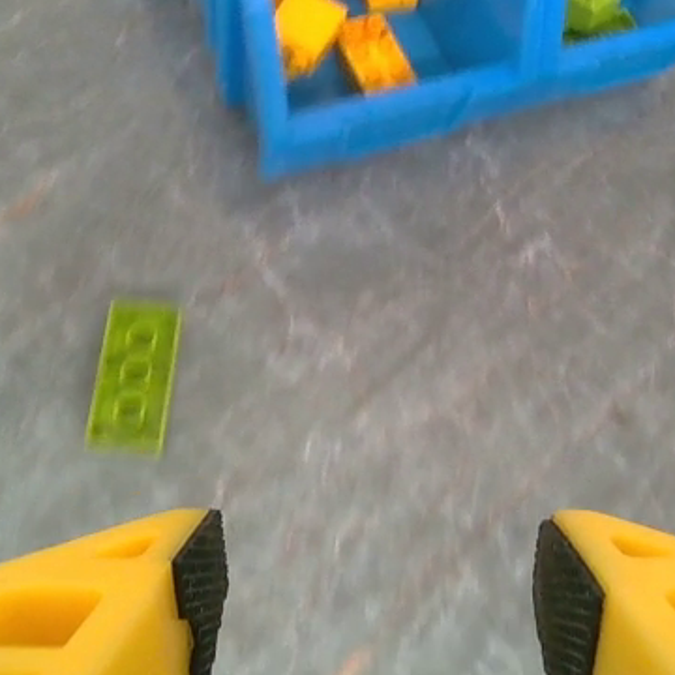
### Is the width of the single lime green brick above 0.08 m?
no

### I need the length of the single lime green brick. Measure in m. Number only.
0.067

